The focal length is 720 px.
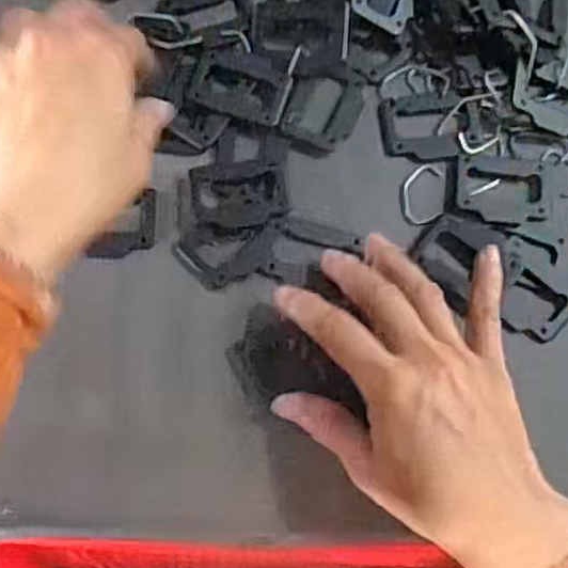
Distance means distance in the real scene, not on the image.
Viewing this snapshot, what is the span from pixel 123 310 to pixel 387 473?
0.155m

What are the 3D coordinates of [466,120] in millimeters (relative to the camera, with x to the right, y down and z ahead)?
(97, -86, 412)

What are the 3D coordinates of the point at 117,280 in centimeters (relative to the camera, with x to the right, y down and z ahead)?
(-8.4, -0.1, 36.5)

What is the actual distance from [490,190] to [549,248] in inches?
1.70

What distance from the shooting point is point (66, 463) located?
336 mm

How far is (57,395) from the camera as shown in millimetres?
339

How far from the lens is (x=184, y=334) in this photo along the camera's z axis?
0.365m

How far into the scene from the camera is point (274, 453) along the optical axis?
346 mm

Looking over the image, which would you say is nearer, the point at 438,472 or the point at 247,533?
the point at 438,472

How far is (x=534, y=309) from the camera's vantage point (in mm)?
384

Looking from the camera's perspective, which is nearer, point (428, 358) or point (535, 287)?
point (428, 358)

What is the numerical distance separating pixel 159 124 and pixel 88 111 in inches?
2.73

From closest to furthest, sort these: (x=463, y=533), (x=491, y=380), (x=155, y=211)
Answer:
1. (x=463, y=533)
2. (x=491, y=380)
3. (x=155, y=211)

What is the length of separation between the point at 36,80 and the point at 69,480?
0.598ft

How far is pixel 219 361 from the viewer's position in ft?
1.191

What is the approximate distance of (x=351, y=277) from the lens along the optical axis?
352mm

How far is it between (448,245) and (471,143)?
0.060 meters

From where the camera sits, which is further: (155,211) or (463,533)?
(155,211)

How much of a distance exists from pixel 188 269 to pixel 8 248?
143 millimetres

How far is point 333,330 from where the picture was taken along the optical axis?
0.329 meters

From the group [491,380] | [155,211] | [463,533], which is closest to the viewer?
[463,533]

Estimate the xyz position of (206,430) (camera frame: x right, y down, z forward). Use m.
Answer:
(-0.038, 0.073, 0.351)

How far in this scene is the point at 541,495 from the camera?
29.4 cm
